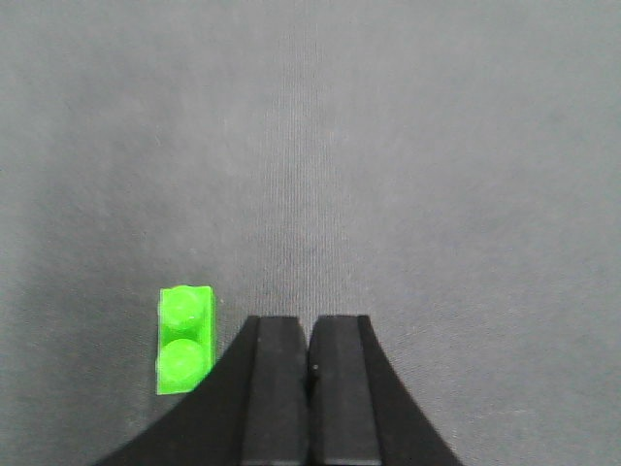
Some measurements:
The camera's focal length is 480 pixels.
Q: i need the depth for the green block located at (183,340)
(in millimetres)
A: 298
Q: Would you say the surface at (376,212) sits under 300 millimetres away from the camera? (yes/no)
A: no
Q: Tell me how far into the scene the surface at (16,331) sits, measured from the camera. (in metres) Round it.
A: 0.32
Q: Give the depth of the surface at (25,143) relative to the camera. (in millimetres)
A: 374
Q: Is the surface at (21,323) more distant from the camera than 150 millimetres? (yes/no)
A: yes
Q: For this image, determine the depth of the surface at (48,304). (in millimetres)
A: 329
